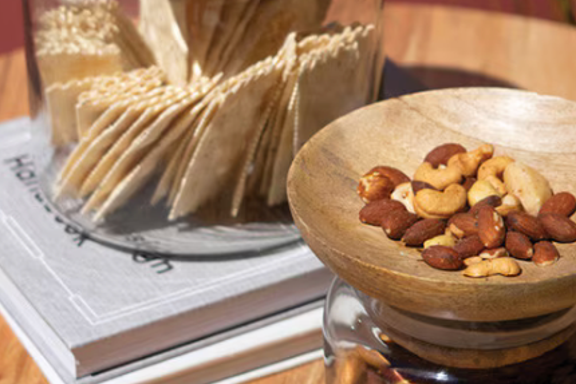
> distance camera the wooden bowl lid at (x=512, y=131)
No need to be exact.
984 millimetres
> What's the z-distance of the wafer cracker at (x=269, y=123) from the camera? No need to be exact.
1017 millimetres
